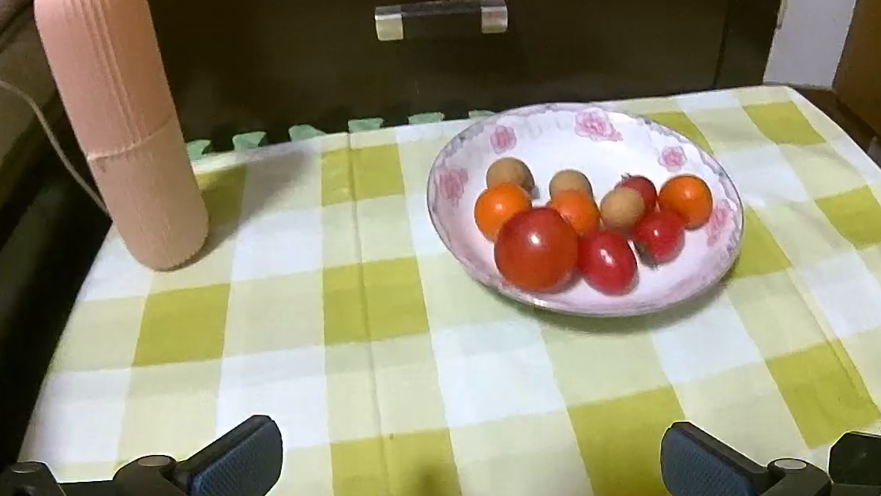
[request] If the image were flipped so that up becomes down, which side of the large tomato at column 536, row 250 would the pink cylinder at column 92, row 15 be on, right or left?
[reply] Left.
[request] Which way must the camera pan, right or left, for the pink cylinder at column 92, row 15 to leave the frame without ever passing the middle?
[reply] Right.
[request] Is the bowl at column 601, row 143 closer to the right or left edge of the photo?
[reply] Right.
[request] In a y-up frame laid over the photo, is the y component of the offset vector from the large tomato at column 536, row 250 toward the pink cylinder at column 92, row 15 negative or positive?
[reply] Positive.
